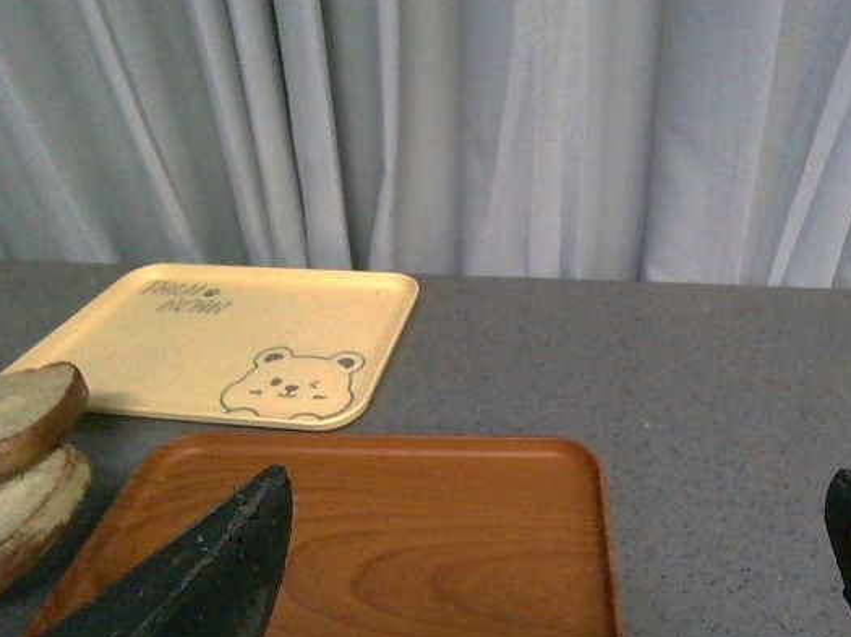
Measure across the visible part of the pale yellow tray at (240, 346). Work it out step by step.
True size ≈ 30.8 cm
Opposite edges: (46, 337), (391, 352)
Apparent size = √((391 − 46)² + (352 − 337)²) = 345 px
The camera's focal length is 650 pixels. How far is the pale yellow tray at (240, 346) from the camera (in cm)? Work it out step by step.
Depth = focal length × true size / apparent size = 650 × 30.8 / 345 = 58.0 cm
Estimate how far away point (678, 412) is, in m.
0.49
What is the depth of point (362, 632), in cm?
34.0
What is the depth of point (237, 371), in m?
0.54
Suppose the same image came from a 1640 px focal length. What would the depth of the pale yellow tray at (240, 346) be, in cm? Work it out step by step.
Depth = focal length × true size / apparent size = 1640 × 30.8 / 345 = 146.4 cm
